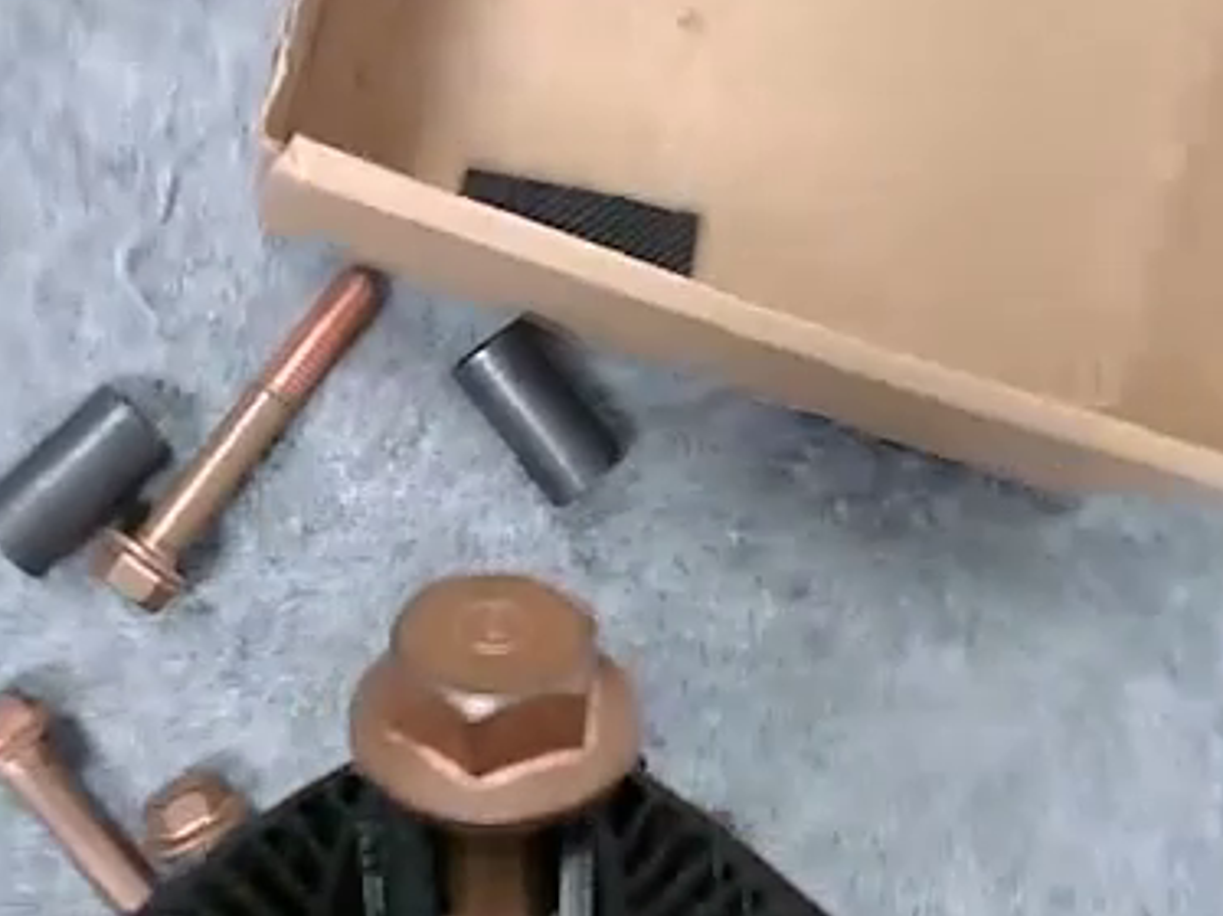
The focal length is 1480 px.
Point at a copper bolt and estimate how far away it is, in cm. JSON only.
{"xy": [138, 561], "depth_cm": 27.1}
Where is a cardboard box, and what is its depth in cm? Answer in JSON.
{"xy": [1018, 73], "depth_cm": 32.0}
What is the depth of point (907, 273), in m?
0.317
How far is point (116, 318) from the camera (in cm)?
27.9
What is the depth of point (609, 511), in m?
0.304
